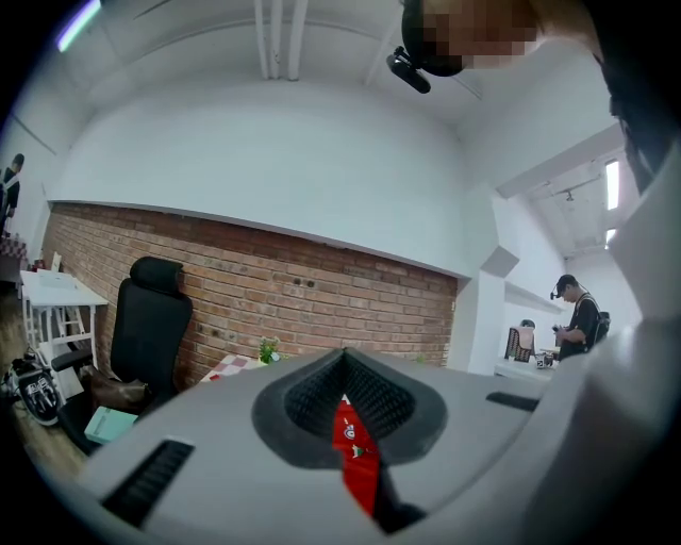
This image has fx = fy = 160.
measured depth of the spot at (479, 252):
93 centimetres
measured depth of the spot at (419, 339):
96 centimetres
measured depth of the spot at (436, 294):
103 centimetres
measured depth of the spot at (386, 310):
93 centimetres
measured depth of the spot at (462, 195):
105 centimetres
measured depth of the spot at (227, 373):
51 centimetres
